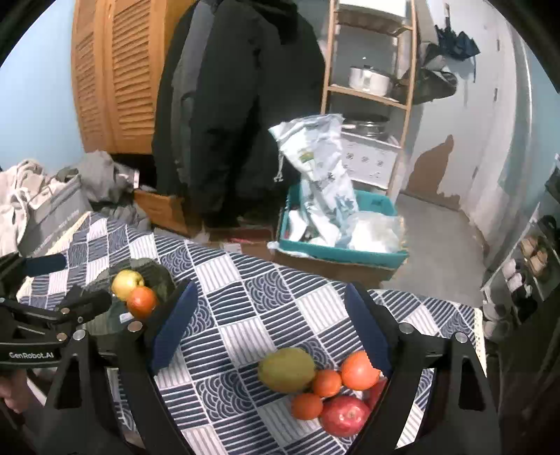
1. How far is the tabletop @ (252,308) from me, looking through this camera?
About 355 millimeters from the camera.
2. What is the depth value of the surface at (197,98)?
It's about 467 millimeters away.
3. Which is nearest the camera out of the big yellow fruit @ (286,369) and the surface at (222,232)?
The big yellow fruit @ (286,369) is closer to the camera.
